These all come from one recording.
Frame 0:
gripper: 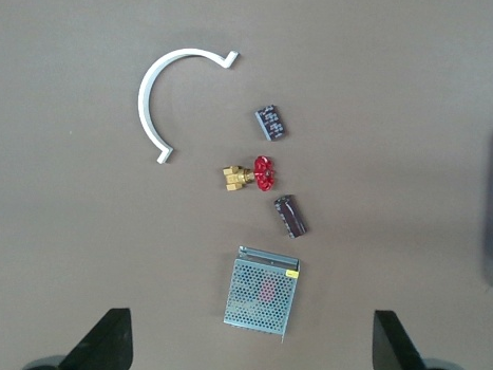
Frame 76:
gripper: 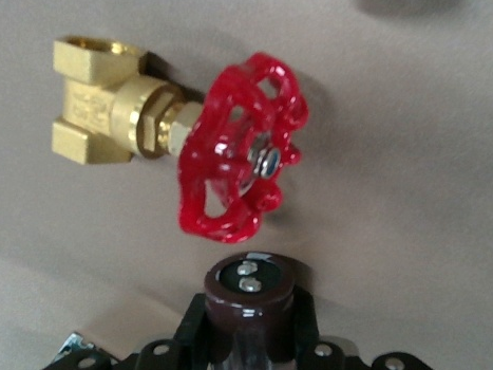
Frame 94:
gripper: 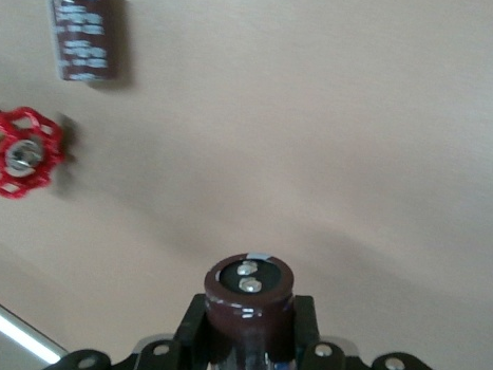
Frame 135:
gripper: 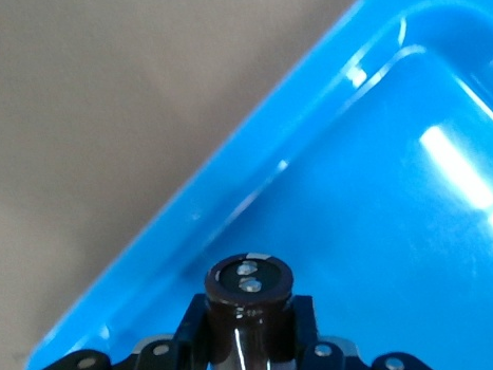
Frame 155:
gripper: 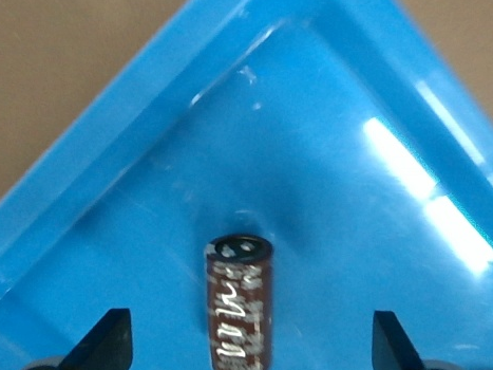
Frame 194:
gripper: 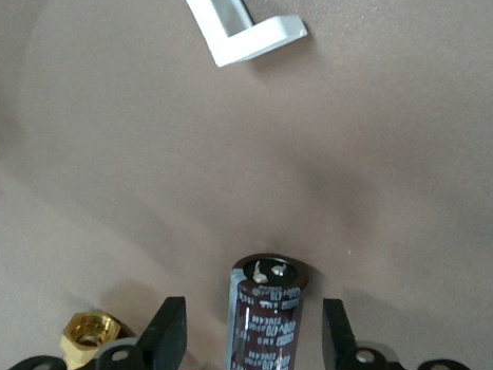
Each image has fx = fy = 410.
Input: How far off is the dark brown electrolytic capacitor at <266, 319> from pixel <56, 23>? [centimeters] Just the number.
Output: 14.8
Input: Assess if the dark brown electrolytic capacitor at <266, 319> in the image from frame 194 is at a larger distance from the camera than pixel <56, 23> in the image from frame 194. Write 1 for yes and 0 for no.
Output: 0
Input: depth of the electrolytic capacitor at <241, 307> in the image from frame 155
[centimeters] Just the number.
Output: 18.1
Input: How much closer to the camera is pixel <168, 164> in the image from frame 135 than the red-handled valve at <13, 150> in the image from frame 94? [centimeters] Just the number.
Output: 4.2
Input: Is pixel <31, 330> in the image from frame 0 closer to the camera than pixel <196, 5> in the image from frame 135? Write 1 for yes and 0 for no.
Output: 0
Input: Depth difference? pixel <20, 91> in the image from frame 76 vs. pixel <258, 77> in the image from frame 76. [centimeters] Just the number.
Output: 5.1
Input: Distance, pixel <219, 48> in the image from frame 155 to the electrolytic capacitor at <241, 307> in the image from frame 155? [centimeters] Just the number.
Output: 10.8
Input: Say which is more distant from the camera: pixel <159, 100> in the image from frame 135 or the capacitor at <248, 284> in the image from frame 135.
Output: pixel <159, 100> in the image from frame 135
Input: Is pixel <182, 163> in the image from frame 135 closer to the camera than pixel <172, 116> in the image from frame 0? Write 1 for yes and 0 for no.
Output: 1
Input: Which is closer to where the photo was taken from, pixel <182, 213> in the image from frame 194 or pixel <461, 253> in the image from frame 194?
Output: pixel <461, 253> in the image from frame 194
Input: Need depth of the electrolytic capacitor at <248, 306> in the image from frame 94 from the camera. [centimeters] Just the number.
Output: 13.1
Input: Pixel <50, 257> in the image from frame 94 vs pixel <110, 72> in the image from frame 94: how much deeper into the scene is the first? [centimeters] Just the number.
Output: 6.2
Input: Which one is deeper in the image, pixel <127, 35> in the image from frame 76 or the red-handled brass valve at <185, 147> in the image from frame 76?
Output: pixel <127, 35> in the image from frame 76
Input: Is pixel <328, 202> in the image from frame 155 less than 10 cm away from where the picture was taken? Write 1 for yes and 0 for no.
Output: 0
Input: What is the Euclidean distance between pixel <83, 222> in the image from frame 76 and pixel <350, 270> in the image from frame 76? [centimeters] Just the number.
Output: 10.4
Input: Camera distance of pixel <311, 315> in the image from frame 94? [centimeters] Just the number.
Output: 14.3
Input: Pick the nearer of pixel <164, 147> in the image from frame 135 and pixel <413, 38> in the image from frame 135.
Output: pixel <413, 38> in the image from frame 135
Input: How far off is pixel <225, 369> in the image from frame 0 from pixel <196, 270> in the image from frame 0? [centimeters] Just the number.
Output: 18.4
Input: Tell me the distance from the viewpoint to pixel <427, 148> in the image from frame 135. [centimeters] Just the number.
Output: 16.2
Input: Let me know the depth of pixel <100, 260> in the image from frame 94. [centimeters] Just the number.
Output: 27.8
